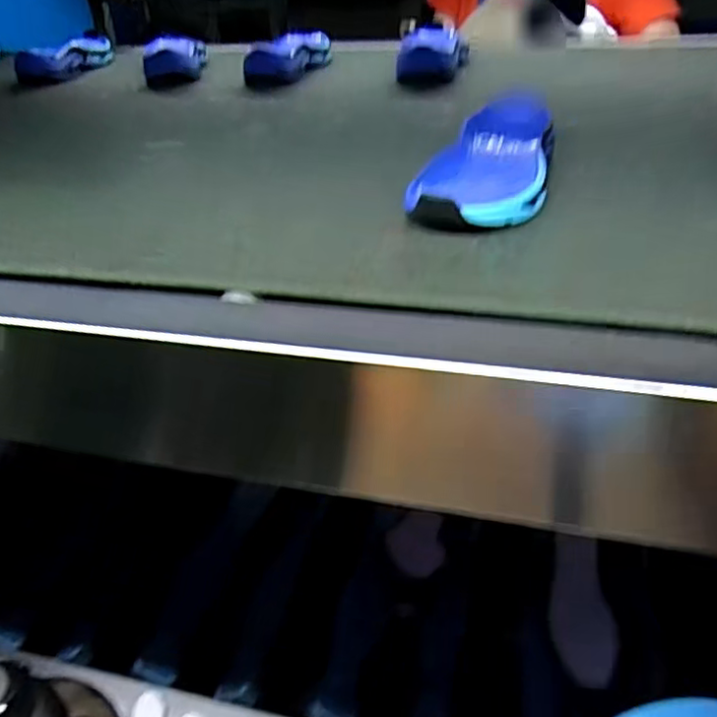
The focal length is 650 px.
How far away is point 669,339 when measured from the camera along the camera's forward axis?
30.9 centimetres

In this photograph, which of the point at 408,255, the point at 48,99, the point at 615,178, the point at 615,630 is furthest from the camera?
the point at 48,99

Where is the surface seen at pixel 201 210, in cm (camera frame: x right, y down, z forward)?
(-11.8, -11.1, 48.3)

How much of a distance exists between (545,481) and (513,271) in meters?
0.37

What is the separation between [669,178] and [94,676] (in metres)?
0.67

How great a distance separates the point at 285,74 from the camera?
0.77 m

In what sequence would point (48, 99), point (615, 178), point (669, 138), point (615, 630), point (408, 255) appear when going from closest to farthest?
point (408, 255) → point (615, 178) → point (669, 138) → point (615, 630) → point (48, 99)

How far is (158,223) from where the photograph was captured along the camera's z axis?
1.551 feet

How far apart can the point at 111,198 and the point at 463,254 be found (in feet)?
0.99

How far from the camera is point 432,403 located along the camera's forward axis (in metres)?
0.71

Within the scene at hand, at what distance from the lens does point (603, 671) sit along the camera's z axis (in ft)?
2.01

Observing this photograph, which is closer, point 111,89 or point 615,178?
point 615,178

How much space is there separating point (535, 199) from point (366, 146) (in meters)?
0.20

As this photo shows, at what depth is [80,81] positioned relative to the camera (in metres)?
0.89

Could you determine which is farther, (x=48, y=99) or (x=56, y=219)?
(x=48, y=99)

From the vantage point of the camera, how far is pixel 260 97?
29.29 inches

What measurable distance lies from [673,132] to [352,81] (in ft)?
1.24

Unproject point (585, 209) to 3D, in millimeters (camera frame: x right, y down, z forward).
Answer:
(156, -102, 443)

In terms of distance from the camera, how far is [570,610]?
2.144 ft

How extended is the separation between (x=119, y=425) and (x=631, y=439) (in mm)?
499

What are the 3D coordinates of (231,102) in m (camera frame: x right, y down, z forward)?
(-0.144, -0.291, 0.734)

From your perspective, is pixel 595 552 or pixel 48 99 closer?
pixel 595 552

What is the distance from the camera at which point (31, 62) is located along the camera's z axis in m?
0.86
